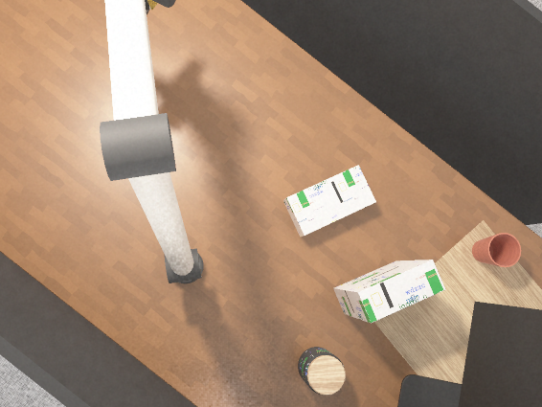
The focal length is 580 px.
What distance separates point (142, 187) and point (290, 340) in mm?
789

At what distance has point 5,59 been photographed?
1.32 meters

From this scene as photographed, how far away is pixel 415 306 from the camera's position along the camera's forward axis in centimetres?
135.5

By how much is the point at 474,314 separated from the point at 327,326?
1.053 ft

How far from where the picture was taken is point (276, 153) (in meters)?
1.36

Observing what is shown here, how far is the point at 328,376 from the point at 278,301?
21.1 cm

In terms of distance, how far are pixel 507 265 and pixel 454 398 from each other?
328 millimetres

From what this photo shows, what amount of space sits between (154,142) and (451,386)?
3.470 ft

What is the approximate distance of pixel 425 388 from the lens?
4.354 ft

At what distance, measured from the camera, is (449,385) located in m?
1.33

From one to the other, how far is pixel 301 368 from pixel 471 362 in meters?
0.35

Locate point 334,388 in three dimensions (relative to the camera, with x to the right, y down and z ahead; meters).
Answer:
(0.130, 0.379, 1.194)

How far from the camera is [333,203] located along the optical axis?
129.8cm

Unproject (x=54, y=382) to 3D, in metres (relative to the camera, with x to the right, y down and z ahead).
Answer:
(-0.306, 0.253, 0.820)

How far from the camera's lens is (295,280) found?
1.33 metres

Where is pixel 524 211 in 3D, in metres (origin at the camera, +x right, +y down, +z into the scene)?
(0.819, 0.025, 1.881)

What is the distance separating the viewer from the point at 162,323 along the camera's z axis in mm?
1291

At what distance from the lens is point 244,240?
133.0cm
